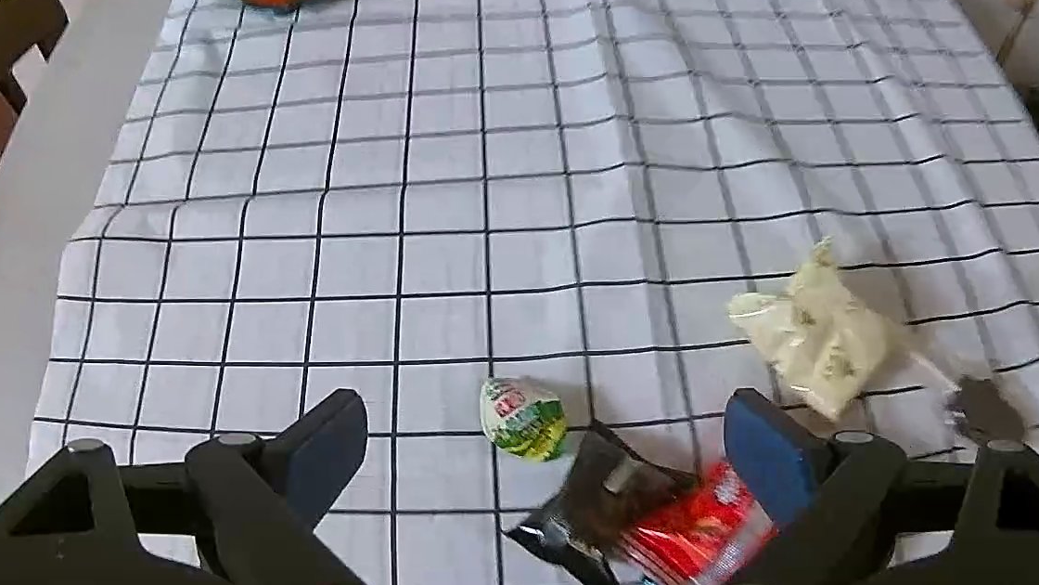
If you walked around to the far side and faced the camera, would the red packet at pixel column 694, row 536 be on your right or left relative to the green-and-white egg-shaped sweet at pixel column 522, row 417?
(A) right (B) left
(B)
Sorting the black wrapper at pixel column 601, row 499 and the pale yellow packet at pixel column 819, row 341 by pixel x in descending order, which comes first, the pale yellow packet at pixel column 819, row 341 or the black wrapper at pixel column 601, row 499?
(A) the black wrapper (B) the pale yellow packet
(B)
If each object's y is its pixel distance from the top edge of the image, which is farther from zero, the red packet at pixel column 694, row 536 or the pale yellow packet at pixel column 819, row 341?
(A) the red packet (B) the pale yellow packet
(A)
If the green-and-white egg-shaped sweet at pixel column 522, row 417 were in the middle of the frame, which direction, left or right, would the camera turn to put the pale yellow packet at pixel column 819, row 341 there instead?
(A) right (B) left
(A)
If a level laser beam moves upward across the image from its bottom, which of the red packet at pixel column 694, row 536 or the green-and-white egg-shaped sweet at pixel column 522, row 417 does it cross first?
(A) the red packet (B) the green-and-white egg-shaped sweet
(A)
